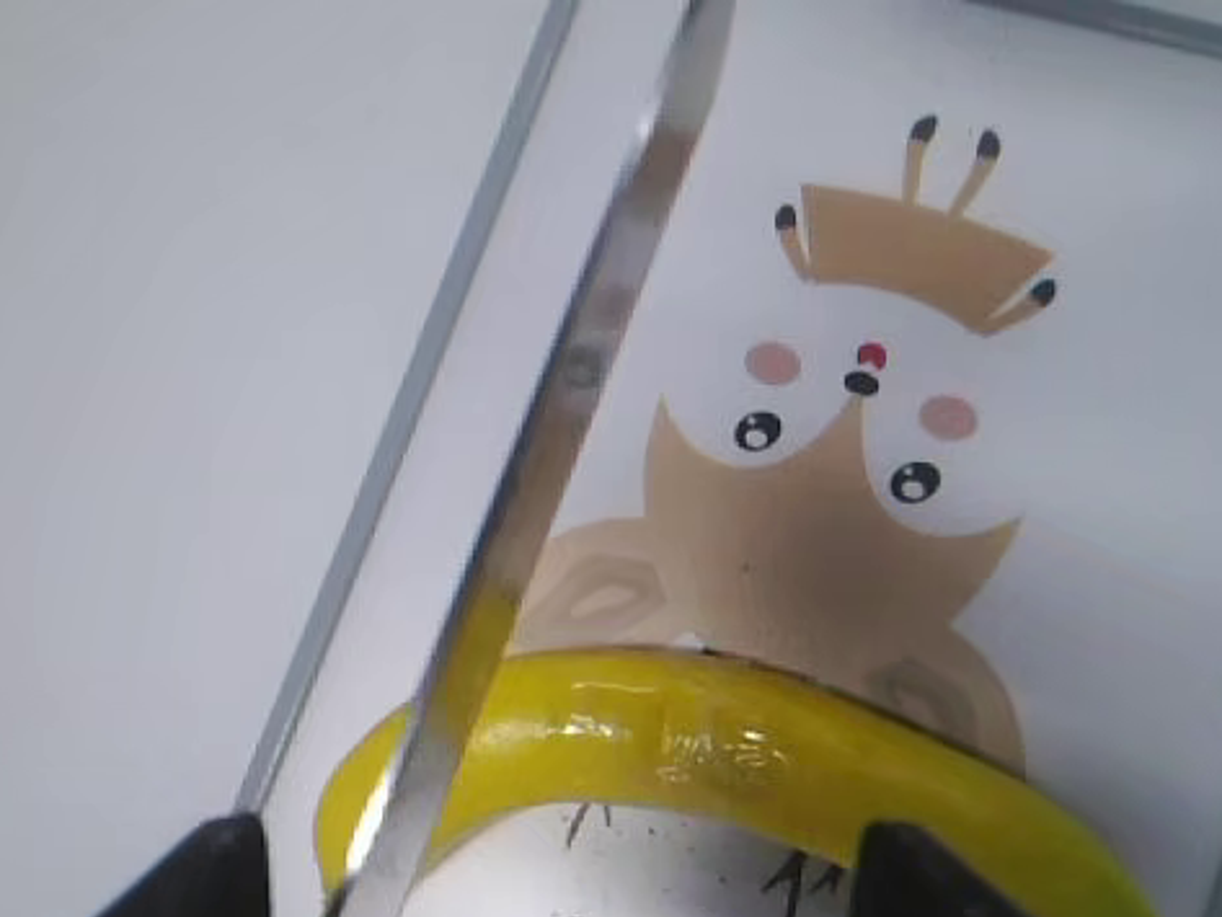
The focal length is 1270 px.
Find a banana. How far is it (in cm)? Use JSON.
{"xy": [735, 763], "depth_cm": 27.3}
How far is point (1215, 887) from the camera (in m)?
0.281
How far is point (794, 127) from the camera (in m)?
0.325
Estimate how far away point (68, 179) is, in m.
0.377
